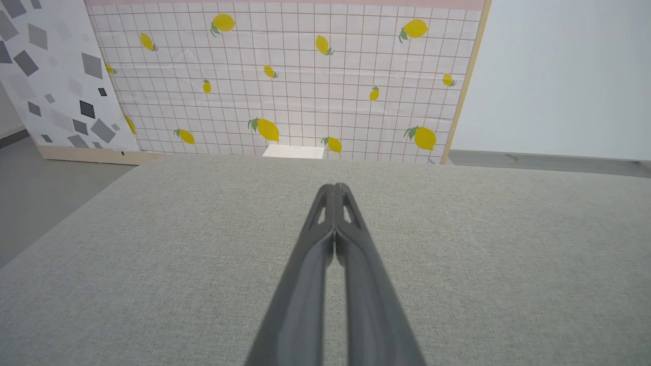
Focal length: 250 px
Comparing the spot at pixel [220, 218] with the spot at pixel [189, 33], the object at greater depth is the spot at pixel [189, 33].
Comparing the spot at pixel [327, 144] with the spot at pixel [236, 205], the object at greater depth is the spot at pixel [327, 144].
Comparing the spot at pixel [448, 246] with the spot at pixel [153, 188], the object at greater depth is the spot at pixel [153, 188].
